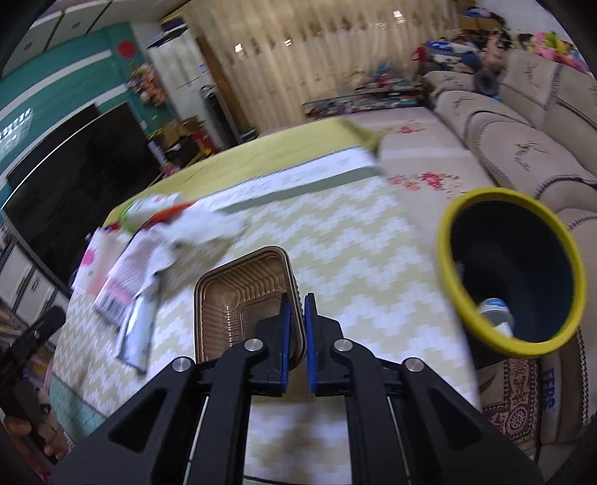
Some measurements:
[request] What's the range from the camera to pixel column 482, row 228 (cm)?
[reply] 25.3 centimeters.
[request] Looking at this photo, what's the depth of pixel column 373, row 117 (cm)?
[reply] 177.3 centimeters.
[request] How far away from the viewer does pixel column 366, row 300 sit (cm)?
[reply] 15.6 centimeters.
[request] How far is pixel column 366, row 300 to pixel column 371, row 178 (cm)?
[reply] 14.9 centimeters.
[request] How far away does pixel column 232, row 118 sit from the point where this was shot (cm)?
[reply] 229.0 centimeters.
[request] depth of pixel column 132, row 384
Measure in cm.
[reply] 15.2 centimeters.
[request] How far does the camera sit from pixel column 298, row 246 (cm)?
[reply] 21.1 centimeters.
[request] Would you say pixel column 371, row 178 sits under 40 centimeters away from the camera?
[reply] Yep.
